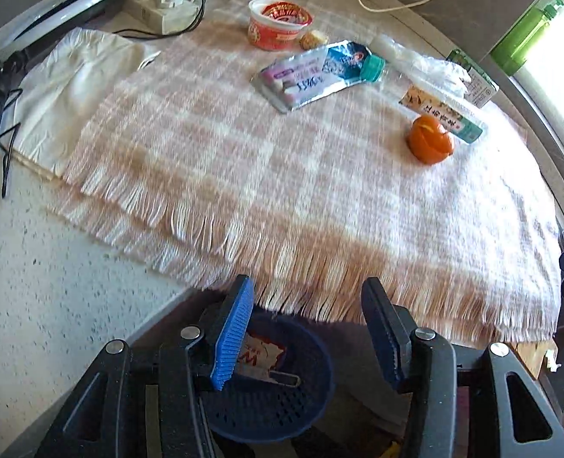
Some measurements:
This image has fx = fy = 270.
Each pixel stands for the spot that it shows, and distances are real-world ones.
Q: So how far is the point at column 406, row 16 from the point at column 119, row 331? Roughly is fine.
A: That's roughly 82 centimeters.
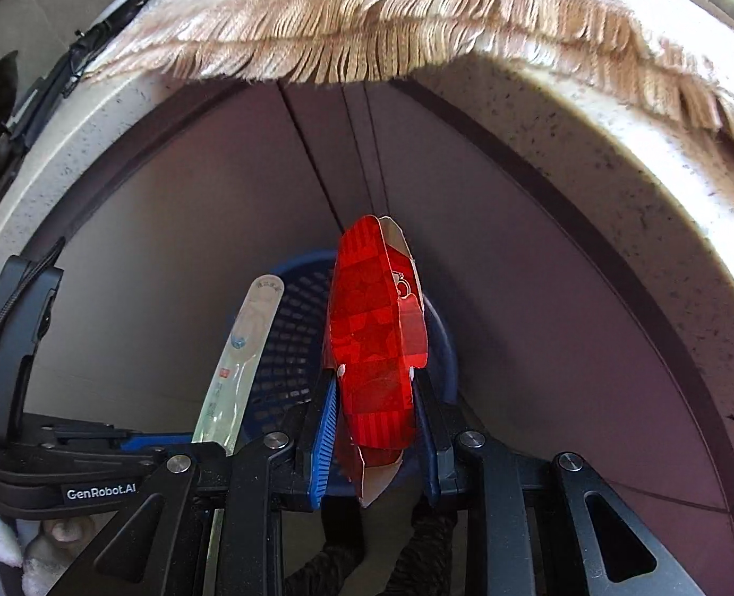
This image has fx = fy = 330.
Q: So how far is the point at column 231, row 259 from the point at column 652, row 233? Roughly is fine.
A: That's roughly 33 centimeters.
